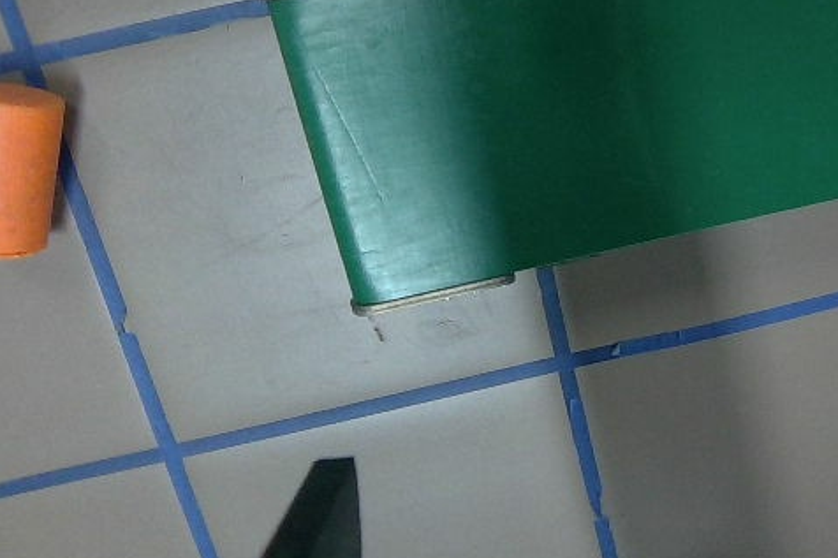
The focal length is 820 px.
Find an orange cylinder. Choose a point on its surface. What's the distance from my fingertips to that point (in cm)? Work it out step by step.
Where the fingertips would meet: at (601, 471), depth: about 16.0 cm
Orange cylinder: at (14, 118), depth: about 39.3 cm
Forward = object depth - fingertip depth = 39.3 - 16.0 = 23.3 cm
Right of the fingertips: about -26.5 cm
Down from the fingertips: about -8.7 cm
Straight-line distance = sqrt(forward^2 + right^2 + down^2) = sqrt(23.3^2 + (-26.5)^2 + (-8.7)^2) = 36.3 cm
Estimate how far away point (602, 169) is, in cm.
38.6
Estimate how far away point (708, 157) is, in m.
0.39
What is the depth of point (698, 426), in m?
0.51
